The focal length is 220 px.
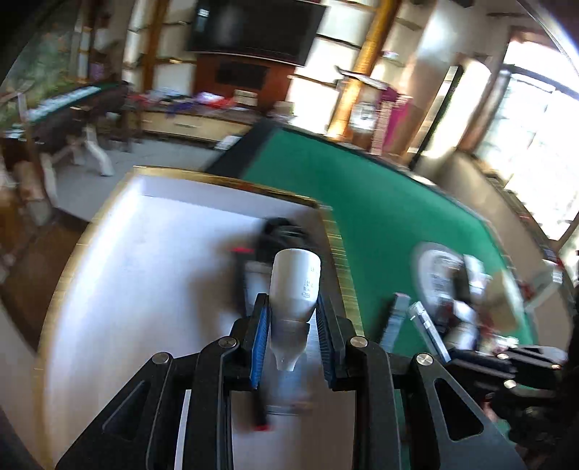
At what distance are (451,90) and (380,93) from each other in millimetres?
998

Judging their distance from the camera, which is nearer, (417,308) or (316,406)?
(316,406)

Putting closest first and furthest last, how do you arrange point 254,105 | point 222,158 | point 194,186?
point 194,186 → point 222,158 → point 254,105

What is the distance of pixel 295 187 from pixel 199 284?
9.23 inches

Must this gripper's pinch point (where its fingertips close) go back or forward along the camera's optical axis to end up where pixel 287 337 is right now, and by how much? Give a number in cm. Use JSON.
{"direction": "back", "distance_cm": 2.9}

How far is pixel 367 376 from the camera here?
0.189 ft

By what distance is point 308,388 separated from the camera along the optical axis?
0.514 feet

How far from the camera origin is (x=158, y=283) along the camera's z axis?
0.179 m

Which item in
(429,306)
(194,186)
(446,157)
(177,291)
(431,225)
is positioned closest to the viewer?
(177,291)

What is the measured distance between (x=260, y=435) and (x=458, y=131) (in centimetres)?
221.0

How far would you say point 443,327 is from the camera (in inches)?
9.39

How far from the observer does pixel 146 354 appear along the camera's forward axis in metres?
0.134

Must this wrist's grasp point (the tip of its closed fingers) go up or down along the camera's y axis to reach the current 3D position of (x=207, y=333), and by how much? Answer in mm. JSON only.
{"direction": "down", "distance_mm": 39}

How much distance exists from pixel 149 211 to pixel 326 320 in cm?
23.3

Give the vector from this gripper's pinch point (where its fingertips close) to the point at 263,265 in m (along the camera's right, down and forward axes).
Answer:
(-0.025, -0.016, 0.083)

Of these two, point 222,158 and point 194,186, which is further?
point 222,158

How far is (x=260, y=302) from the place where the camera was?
107 mm

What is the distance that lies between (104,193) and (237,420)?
5.511ft

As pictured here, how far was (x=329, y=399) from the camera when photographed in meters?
0.154

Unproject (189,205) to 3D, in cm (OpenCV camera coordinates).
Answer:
(-11.8, -4.7, 24.0)

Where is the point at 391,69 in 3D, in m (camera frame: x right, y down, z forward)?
(0.895, -1.555, 1.335)

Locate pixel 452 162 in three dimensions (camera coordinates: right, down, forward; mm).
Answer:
(1458, -744, 1498)

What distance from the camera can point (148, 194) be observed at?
222 mm

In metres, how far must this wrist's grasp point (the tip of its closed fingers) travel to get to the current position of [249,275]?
0.085

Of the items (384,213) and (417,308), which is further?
(384,213)

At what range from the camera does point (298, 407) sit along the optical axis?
0.478ft
